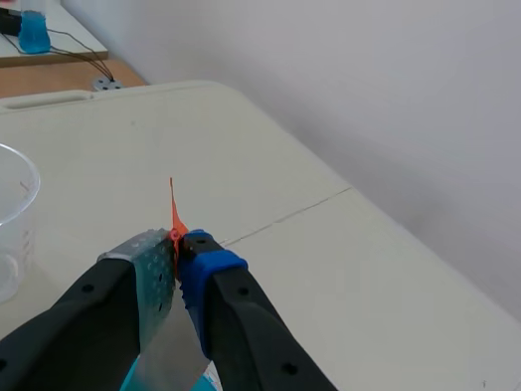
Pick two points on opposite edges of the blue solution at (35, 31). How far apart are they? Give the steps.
Physical span ≈ 5.8 cm
Edge pixels: (20, 31), (47, 31)
Span in pixels = 47 - 20 = 27 px
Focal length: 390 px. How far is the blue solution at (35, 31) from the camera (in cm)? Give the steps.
Depth = focal length × physical span / span in pixels = 390 × 5.8 / 27 = 83.8 cm
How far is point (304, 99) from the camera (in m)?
0.656
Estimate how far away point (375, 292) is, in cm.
39.0
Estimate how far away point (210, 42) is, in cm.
76.2
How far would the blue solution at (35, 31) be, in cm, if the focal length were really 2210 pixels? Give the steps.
Depth = focal length × physical span / span in pixels = 2210 × 5.8 / 27 = 474.7 cm
